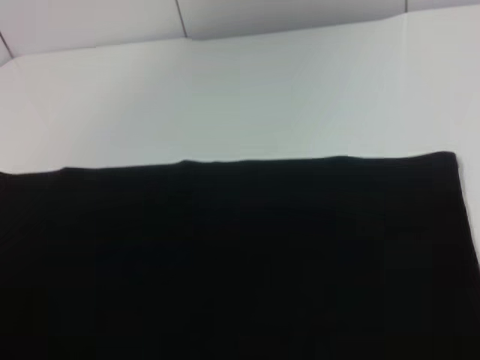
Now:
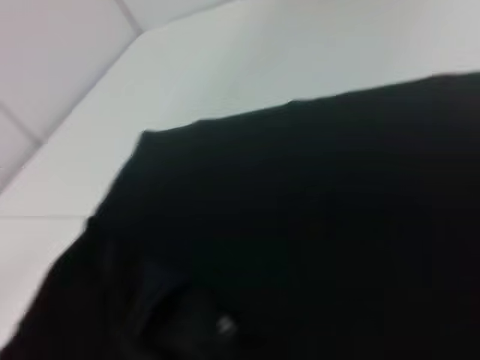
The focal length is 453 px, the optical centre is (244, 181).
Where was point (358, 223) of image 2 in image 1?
[257, 320]
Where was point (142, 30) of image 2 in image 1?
[15, 55]
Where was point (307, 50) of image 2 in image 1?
[205, 108]
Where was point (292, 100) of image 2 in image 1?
[186, 160]
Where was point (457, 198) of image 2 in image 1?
[368, 300]
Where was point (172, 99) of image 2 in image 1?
[39, 136]
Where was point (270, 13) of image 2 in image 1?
[167, 64]
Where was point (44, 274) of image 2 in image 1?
out of view
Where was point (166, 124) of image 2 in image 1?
[25, 165]
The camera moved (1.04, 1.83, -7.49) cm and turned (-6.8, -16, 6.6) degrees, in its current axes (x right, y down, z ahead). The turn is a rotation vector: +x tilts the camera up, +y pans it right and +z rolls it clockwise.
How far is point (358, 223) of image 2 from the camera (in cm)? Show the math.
In image 1: (257, 320)
Lens distortion: small
With the camera's turn undone = (257, 320) rotated by (6.8, 16, -6.6) degrees = (399, 259)
Shift in x = 399 - 358 = 41 px
Pixels from centre = 399 - 244 = 155 px
Depth = (focal length × move right - pixels from centre × move ahead) / shift = (453 × 1.04 - 155 × (-7.49)) / 41 = (471.12 - (-1160.95)) / 41 = 1632.07 / 41 = 39.8 cm
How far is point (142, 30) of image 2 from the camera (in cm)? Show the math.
In image 1: (15, 55)
Lens distortion: small
With the camera's turn undone = (15, 55) rotated by (6.8, 16, -6.6) degrees = (138, 29)
Shift in x = 138 - 142 = -4 px, too small to triangulate
Depth ≈ 111.4 cm
